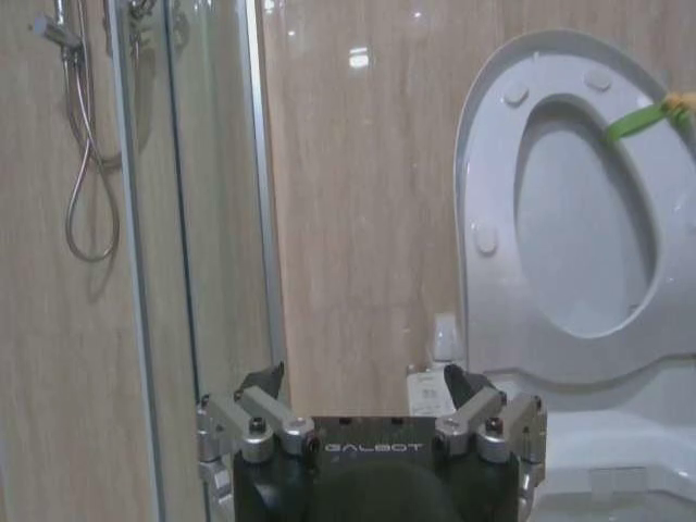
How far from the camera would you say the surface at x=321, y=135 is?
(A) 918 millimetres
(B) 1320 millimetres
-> (A) 918 millimetres
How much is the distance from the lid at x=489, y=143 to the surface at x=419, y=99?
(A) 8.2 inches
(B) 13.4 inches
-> (B) 13.4 inches
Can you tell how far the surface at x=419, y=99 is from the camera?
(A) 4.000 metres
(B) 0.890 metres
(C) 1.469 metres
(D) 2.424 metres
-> (B) 0.890 metres
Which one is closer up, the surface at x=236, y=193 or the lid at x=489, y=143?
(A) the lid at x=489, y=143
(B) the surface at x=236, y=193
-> (A) the lid at x=489, y=143
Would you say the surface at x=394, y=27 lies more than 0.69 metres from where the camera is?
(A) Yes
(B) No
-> (A) Yes
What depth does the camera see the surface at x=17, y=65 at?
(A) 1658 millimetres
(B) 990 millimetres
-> (B) 990 millimetres
